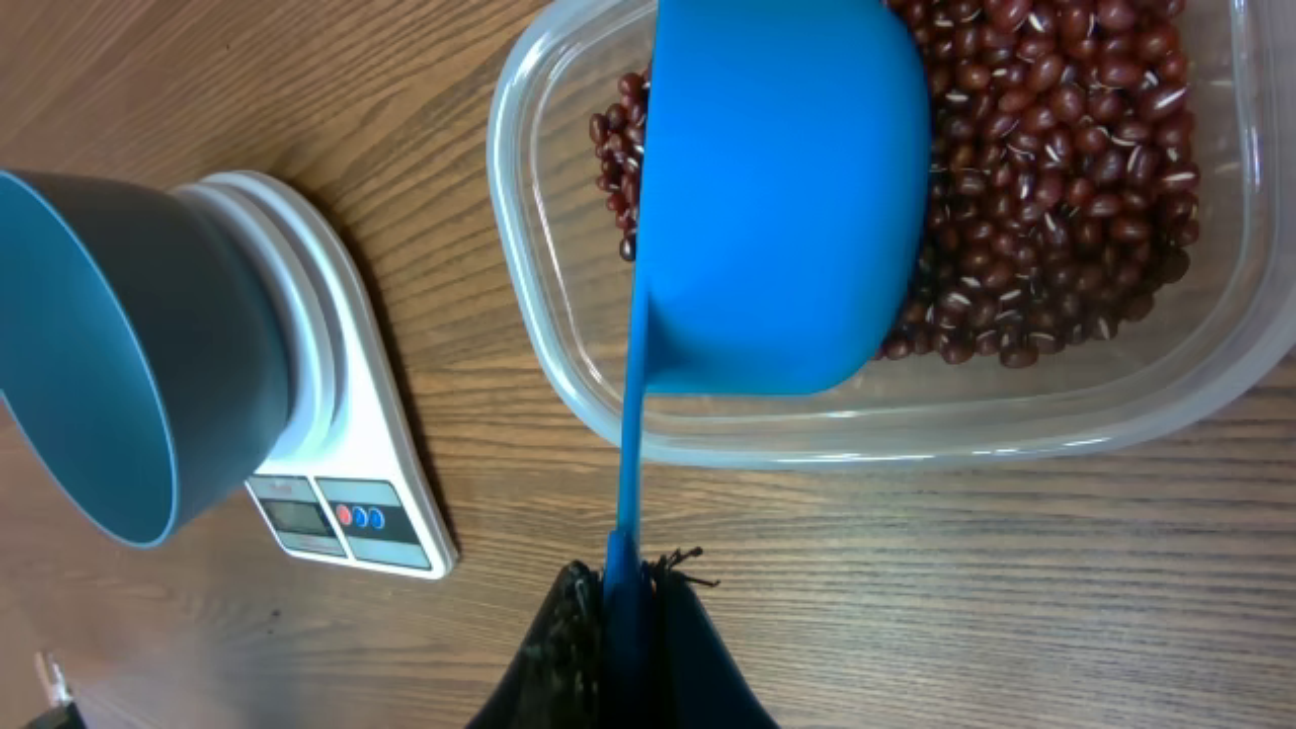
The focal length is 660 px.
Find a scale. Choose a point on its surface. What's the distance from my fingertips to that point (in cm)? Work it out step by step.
Where the fingertips would meet: pixel (641, 602), depth ≈ 9.5 cm
Scale: pixel (339, 493), depth ≈ 34.9 cm
Ahead = object depth - fingertip depth = 34.9 - 9.5 = 25.4 cm
Right of the fingertips ≈ -16.2 cm
Down from the fingertips ≈ 3.5 cm
Distance = √(ahead² + right² + down²) = √(25.4² + (-16.2)² + 3.5²) = 30.3 cm
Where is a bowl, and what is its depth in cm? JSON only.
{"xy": [1114, 393], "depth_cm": 12.2}
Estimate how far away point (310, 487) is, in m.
0.361
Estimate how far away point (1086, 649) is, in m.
0.201
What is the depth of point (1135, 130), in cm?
12.6
